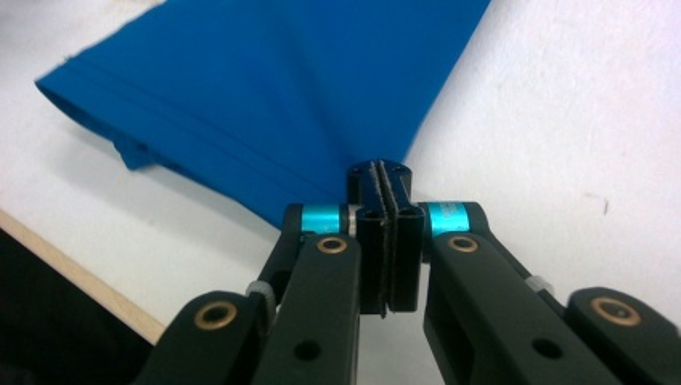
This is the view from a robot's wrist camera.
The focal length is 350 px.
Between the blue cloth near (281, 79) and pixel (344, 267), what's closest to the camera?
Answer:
pixel (344, 267)
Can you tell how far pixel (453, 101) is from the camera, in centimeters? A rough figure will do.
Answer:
roughly 14 centimeters
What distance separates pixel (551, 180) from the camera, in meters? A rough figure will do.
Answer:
roughly 0.12 meters
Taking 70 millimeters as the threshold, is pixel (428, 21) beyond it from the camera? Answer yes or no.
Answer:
yes
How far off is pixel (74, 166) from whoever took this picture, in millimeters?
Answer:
roughly 167 millimeters
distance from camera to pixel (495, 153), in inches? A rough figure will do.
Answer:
roughly 5 inches
